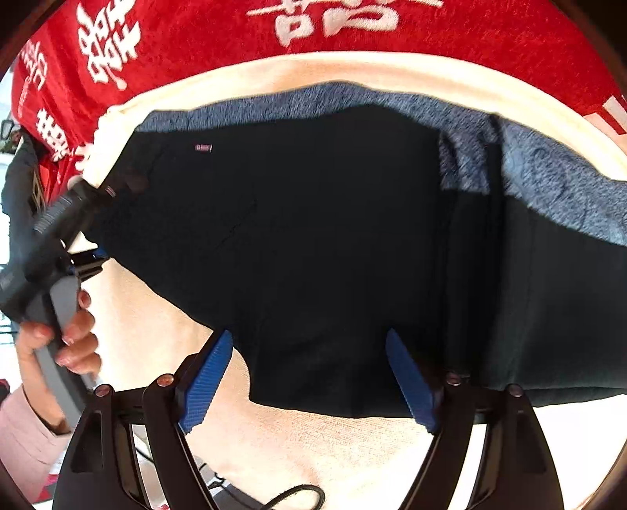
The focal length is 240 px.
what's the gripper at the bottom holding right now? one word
nothing

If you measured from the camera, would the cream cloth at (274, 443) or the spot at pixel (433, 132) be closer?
the spot at pixel (433, 132)

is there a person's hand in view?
yes, on the left side

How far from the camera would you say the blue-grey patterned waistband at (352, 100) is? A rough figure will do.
14 cm

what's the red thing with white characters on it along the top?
it's a red cloth with white writing on it.

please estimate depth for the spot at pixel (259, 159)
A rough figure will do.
16 cm

